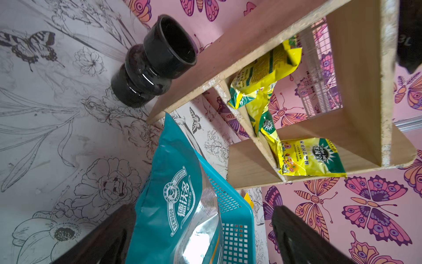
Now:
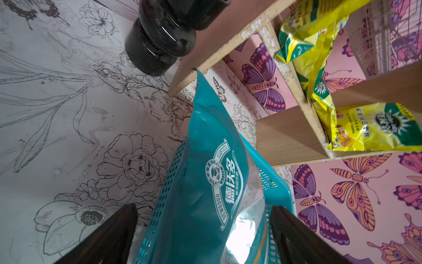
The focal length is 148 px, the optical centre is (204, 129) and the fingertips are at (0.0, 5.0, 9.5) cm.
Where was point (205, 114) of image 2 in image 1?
[169, 147]
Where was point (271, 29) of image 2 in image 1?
[223, 85]
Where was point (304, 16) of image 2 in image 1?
[243, 81]
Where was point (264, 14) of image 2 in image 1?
[216, 77]
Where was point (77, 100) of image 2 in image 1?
[64, 129]
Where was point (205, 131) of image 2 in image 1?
[168, 160]
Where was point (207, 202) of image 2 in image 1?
[162, 214]
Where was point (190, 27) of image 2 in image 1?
[165, 77]
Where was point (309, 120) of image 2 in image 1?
[261, 150]
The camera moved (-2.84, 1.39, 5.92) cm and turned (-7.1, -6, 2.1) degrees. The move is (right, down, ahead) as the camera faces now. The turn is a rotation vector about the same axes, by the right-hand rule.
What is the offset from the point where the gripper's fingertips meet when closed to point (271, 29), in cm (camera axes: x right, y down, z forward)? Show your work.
Match in image 1: (223, 85)
Lens distortion: small
Without the rotation = (223, 85) rotated by (7.1, 6, -2.1) degrees = (238, 62)
Parallax in x = 238 - 271 = -33 px
Pixels from centre = 238 - 204 = 34 px
Depth = (focal length × move right - pixels from centre × move ahead) / parallax = (148 × (-2.84) - 34 × 5.92) / (-33) = (-420.32 - 201.28) / (-33) = -621.6 / (-33) = 18.8 cm
Right of the camera ≈ 8.5 cm
Down from the camera ≈ -11.9 cm
From the fingertips = (right, down, depth) - fingertips = (8.5, -11.9, 18.8) - (0.0, 5.0, 9.5) = (8.5, -16.9, 9.3) cm
If I closed now, would that point be between the fingertips? no
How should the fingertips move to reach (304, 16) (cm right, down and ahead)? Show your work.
Match in image 1: (243, 81)
Lens distortion: small
Without the rotation = (243, 81) rotated by (7.1, 6, -2.1) degrees = (260, 56)
Parallax in x = 260 - 304 = -44 px
Pixels from centre = 260 - 204 = 56 px
Depth = (focal length × move right - pixels from centre × move ahead) / parallax = (148 × (-2.84) - 56 × 5.92) / (-44) = (-420.32 - 331.52) / (-44) = -751.84 / (-44) = 17.1 cm
Right of the camera ≈ 11.6 cm
Down from the camera ≈ -12.3 cm
From the fingertips = (right, down, depth) - fingertips = (11.6, -12.3, 17.1) - (0.0, 5.0, 9.5) = (11.6, -17.3, 7.6) cm
If I closed now, would that point be between the fingertips? no
